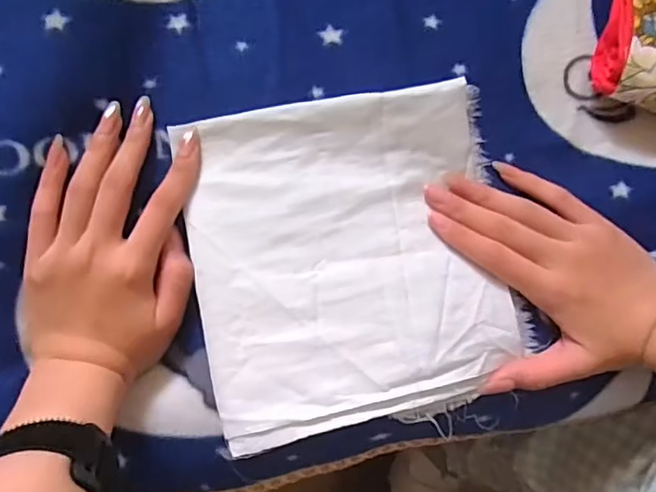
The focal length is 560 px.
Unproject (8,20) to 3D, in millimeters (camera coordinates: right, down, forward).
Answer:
(-178, -126, 315)

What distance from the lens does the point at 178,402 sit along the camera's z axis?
1.149 feet

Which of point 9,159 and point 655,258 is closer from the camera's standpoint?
point 9,159

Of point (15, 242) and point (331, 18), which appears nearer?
point (15, 242)

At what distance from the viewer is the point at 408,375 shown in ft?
1.098

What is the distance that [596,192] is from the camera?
0.371 m

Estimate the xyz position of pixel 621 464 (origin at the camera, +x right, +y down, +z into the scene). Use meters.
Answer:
(0.220, 0.164, 0.420)

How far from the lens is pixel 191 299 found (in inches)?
13.39

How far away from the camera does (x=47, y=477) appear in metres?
0.236

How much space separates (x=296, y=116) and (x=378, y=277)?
0.368 feet

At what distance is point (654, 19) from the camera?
357 mm

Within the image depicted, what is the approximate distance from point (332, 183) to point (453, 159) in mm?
81

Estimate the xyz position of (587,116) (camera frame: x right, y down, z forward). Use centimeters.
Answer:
(17.6, -8.7, 37.8)

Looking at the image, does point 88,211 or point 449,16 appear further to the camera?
point 449,16

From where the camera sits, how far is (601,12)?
0.376 meters

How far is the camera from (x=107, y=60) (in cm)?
33.6

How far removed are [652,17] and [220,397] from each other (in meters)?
0.359

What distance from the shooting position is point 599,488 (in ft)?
1.430

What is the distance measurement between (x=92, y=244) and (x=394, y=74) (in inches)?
8.43

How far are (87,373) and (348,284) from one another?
0.158m

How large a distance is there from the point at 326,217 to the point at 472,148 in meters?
0.108
